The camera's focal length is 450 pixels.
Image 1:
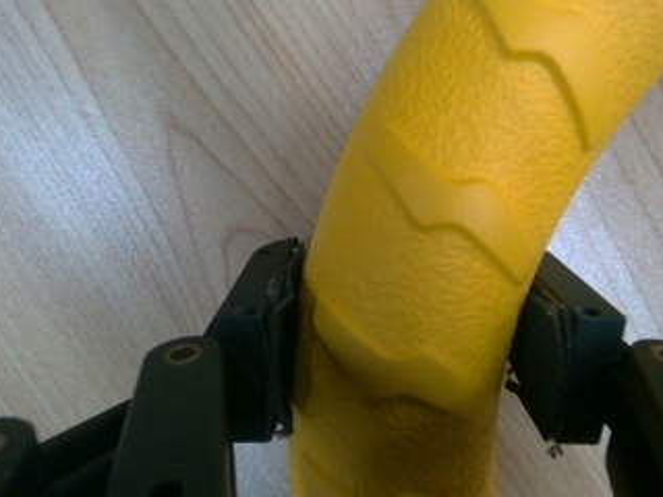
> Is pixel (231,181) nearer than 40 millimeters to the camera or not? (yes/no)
no
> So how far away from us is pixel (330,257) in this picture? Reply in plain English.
I'd estimate 68 millimeters.
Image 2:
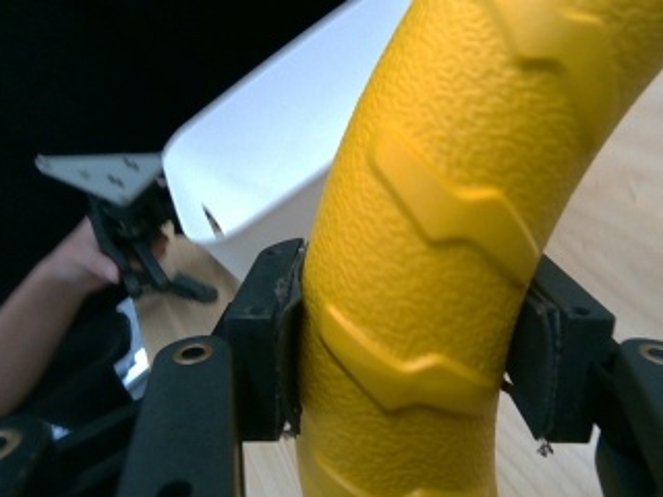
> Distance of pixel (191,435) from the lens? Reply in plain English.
Close to 57 millimeters.
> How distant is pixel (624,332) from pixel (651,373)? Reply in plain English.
228 millimeters or so.
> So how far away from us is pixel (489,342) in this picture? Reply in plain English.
Maybe 74 millimeters.
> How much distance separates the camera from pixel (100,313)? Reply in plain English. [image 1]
Estimated at 113 millimeters.
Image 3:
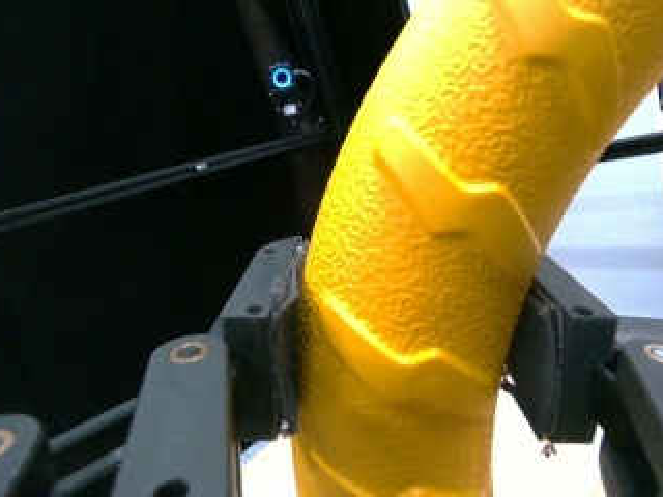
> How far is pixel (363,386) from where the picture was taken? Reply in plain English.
76 millimeters.
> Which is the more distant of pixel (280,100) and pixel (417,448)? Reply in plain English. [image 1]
Pixel (280,100), I'd say.
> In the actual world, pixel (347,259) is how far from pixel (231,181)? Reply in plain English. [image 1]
Straight line: 51 millimeters.
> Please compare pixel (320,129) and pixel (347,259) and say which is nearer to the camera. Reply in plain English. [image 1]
The closer one is pixel (347,259).
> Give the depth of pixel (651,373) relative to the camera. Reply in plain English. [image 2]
Its depth is about 63 millimeters.
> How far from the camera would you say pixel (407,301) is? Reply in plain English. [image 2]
About 70 millimeters.
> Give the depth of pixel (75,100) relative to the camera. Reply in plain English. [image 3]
It's roughly 1130 millimeters from the lens.
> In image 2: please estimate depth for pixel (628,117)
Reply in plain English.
Pixel (628,117) sits about 347 millimeters away.
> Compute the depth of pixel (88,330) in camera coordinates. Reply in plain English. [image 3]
Roughly 1192 millimeters from the viewpoint.
